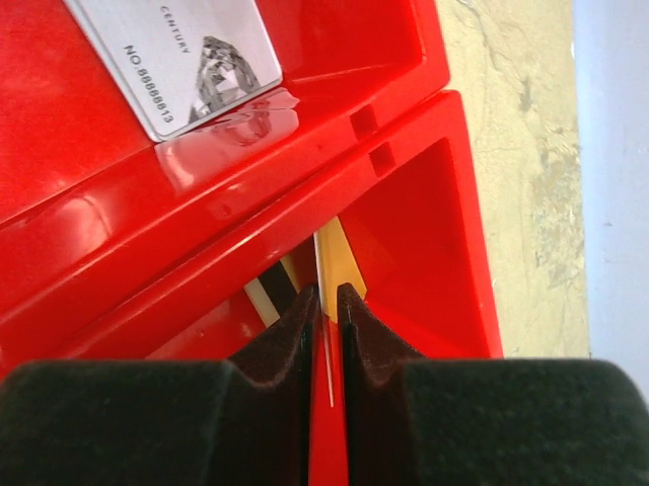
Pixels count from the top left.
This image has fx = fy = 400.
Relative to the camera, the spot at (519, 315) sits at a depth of 339 mm.
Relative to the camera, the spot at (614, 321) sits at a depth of 450 mm.
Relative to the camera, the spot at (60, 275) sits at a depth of 67 mm.
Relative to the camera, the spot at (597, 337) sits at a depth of 480 mm.
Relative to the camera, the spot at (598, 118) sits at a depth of 333 mm.
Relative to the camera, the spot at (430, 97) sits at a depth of 110 mm.
